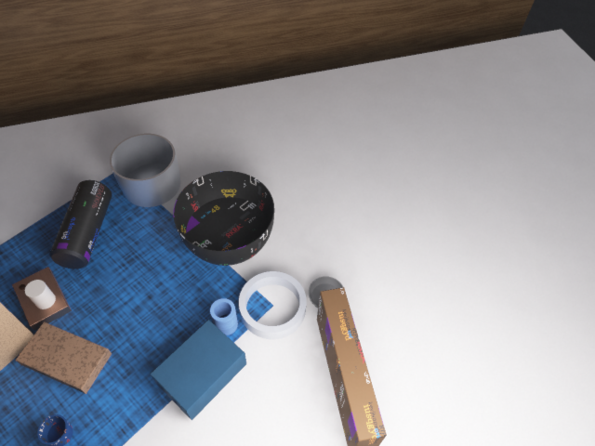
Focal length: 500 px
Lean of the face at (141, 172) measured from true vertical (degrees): 89
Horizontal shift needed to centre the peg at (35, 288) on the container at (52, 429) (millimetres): 182
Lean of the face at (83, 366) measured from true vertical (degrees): 90
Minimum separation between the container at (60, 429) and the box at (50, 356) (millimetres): 36
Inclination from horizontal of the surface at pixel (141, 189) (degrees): 89
